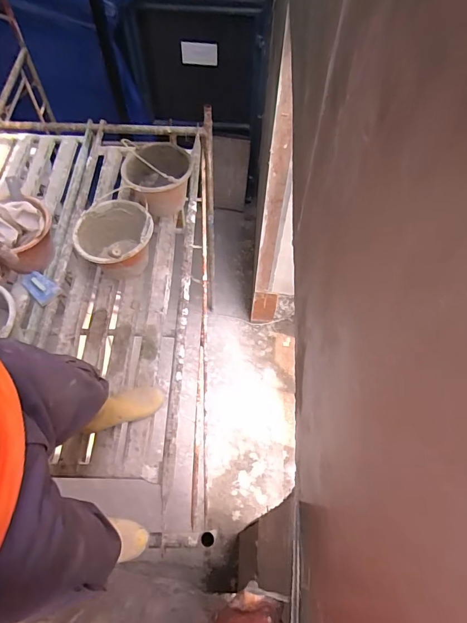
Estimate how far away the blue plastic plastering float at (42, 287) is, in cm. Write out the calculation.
Opposite edges: (22, 275), (50, 302)
True size: about 15.2 cm
Size in pixels = sqrt((50 - 22)^2 + (302 - 275)^2) = 39 px
Focal length: about 390 px
Distance = focal length * true size / size in pixels = 390 * 15.2 / 39 = 152.0 cm
